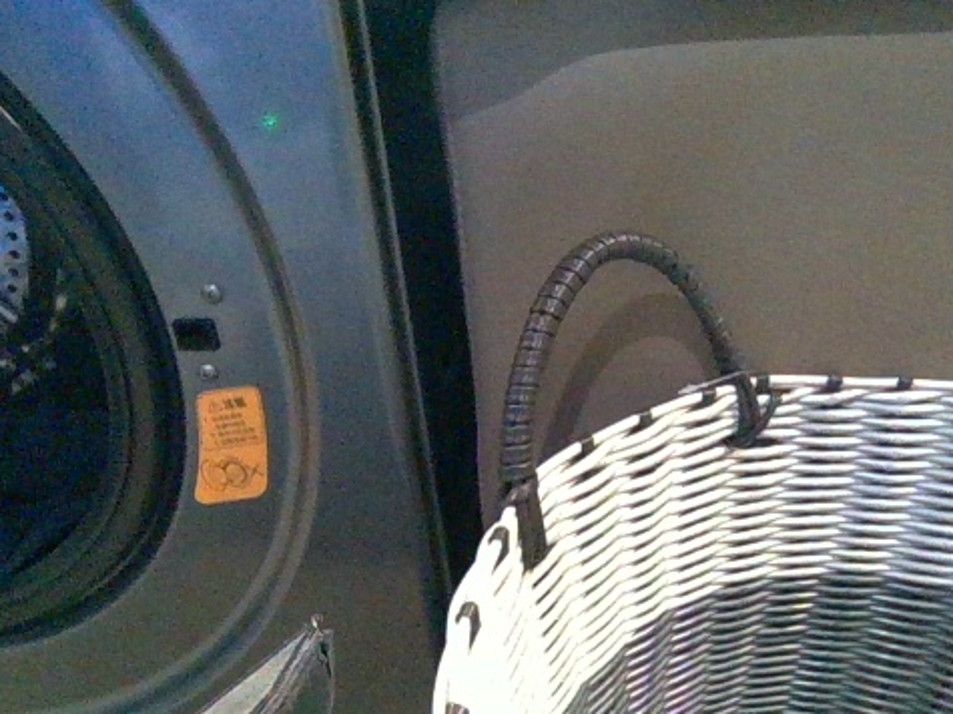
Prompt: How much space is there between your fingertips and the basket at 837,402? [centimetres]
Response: 30.6

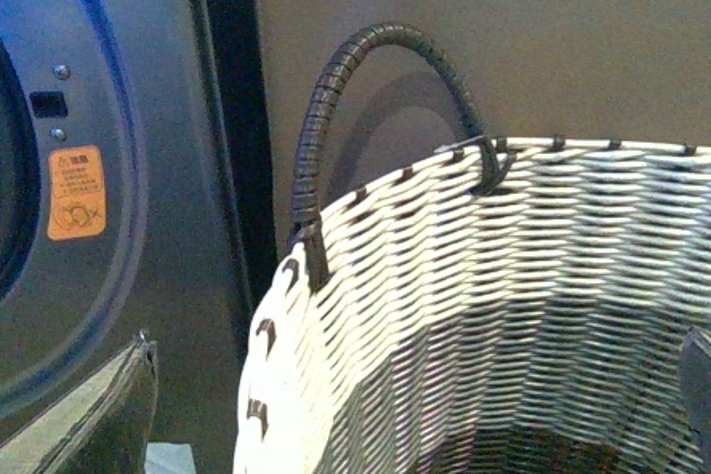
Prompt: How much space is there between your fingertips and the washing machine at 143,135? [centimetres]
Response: 29.8

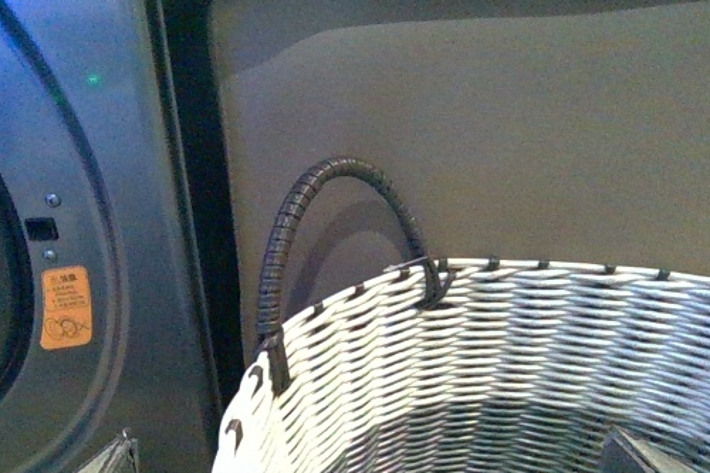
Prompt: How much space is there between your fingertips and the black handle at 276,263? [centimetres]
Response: 18.4

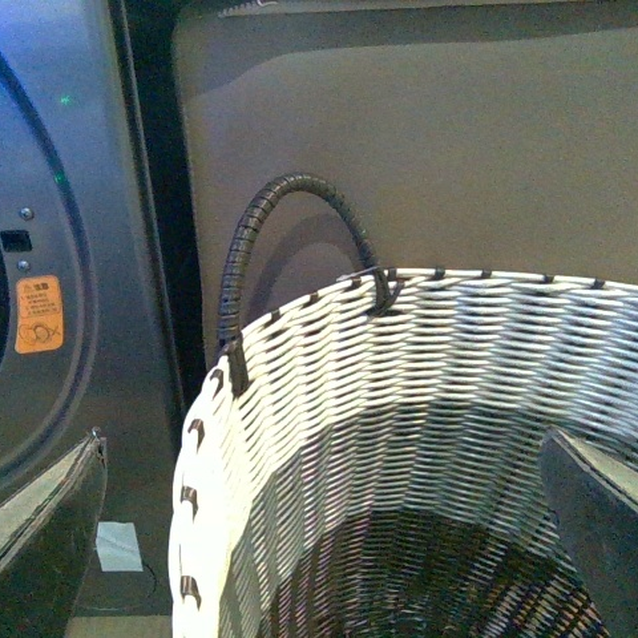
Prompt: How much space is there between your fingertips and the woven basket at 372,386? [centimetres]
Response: 32.4

